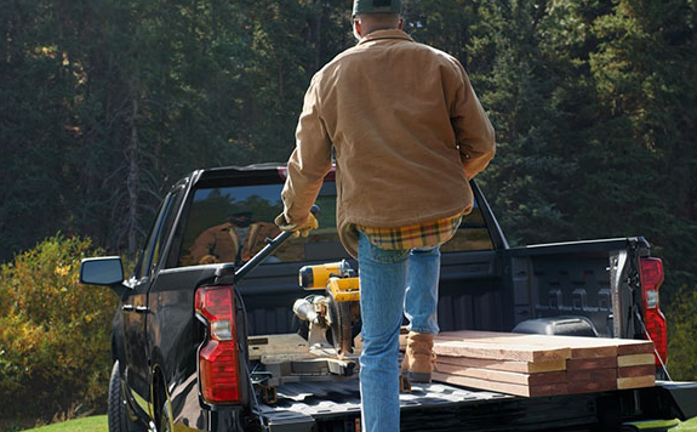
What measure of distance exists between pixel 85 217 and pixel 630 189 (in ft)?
62.9

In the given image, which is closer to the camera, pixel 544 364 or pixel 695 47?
pixel 544 364

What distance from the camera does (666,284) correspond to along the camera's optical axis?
37.5m

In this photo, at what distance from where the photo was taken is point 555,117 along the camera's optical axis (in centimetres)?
3823

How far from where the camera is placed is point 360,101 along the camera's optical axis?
415cm

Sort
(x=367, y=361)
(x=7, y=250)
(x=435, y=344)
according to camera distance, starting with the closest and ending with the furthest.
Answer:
(x=367, y=361), (x=435, y=344), (x=7, y=250)

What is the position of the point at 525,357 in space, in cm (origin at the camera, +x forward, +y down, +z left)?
(442, 59, -73)

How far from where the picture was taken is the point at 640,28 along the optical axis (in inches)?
1533

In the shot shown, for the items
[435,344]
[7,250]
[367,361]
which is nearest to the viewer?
[367,361]

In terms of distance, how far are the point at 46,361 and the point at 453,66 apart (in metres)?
19.5

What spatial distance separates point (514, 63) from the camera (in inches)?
1498

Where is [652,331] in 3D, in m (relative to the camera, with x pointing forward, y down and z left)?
(5.24, 0.57, -1.50)

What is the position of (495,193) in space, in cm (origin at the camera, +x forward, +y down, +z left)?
(3742, -79, -515)

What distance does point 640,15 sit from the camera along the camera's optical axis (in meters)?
39.0

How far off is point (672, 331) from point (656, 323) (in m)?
33.1

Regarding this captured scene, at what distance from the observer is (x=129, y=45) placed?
118 ft

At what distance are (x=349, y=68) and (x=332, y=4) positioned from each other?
39.5 m

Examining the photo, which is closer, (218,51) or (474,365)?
(474,365)

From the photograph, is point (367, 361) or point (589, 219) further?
point (589, 219)

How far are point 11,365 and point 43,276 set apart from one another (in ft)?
8.19

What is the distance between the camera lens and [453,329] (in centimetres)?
624

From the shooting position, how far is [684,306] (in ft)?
120

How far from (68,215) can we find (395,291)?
35.2 metres
